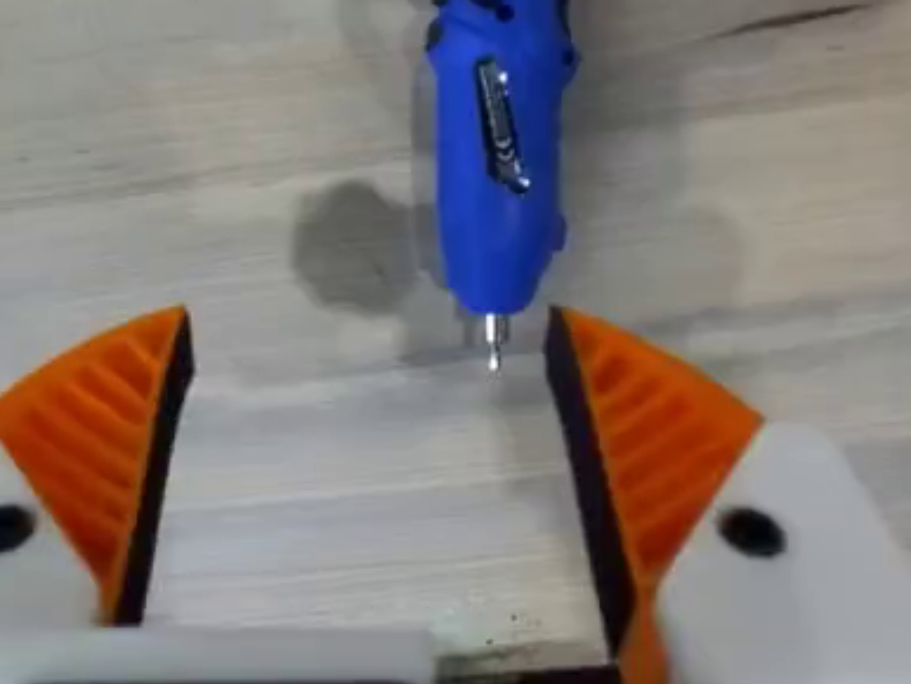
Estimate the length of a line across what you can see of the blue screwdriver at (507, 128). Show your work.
True size ≈ 4.5 cm
Opposite edges: (437, 131), (560, 127)
Apparent size = √((560 - 437)² + (131 - 127)²) = 123 px
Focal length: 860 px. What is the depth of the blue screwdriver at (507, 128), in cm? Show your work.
Depth = focal length × true size / apparent size = 860 × 4.5 / 123 = 31.5 cm
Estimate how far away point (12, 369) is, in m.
0.388
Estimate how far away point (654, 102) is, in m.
0.343
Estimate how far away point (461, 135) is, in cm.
31.2
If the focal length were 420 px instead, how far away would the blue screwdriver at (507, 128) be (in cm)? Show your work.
Depth = focal length × true size / apparent size = 420 × 4.5 / 123 = 15.4 cm
